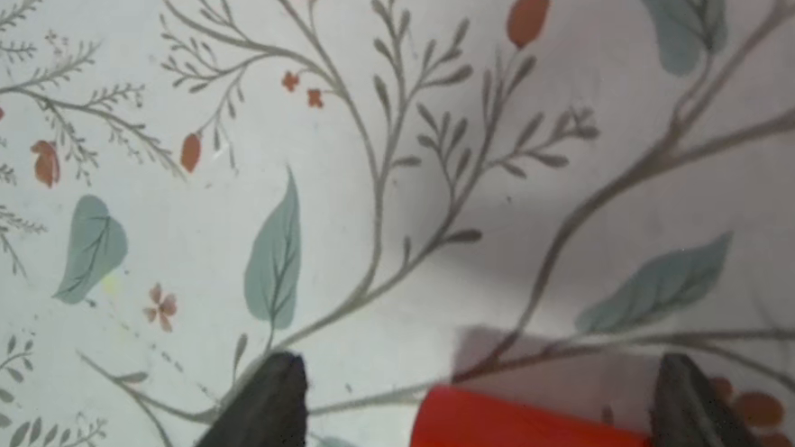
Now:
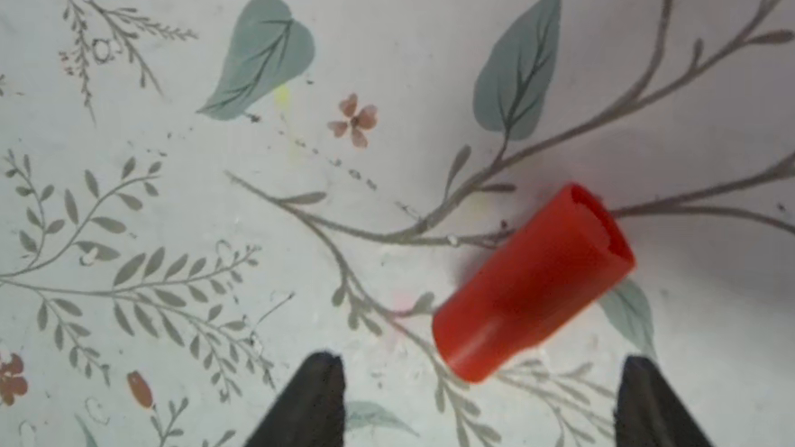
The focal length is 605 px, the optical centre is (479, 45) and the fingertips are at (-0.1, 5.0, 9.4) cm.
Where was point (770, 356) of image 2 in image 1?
out of view
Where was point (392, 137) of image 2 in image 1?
[189, 324]
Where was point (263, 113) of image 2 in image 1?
[97, 298]
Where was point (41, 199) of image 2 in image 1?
out of view
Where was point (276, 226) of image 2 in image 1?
[116, 402]
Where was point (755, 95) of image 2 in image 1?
[458, 291]
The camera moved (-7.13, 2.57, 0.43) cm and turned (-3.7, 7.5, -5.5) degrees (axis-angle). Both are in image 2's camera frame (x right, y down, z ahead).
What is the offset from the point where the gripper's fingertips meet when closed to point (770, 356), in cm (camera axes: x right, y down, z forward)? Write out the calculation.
Same point in image 1: out of view, so can't triangulate
Depth ≈ 11.1 cm
Right of the camera ≈ 5.3 cm
Down from the camera ≈ 5.4 cm
From the fingertips = (right, down, depth) - fingertips = (5.3, 5.4, 11.1) - (-0.1, 5.0, 9.4) = (5.4, 0.4, 1.7) cm
Between the fingers? no
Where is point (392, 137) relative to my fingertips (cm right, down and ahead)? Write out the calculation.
Same point in image 1: (189, 324)
Lens distortion: small
Corrected for the turn = (189, 324) rotated by (3.7, -7.5, 5.5) degrees = (68, 263)
Shift in x = 68 - 392 = -324 px
Pixels from centre = 68 - 479 = -411 px
Depth = (focal length * move right - pixels from centre * move ahead) / shift = (605 * (-7.13) - (-411) * 0.43) / (-324) = (-4313.65 - (-176.73)) / (-324) = -4136.92 / (-324) = 12.8 cm
Right of the camera = (x - centre x) * depth / focal length = (392 - 479) * 12.8 / 605 = -1.8 cm
Down from the camera = (y - centre y) * depth / focal length = (137 - 45) * 12.8 / 605 = 1.9 cm
From the fingertips = (right, down, depth) - fingertips = (-1.8, 1.9, 12.8) - (-0.1, 5.0, 9.4) = (-1.7, -3.1, 3.4) cm
Between the fingers? no
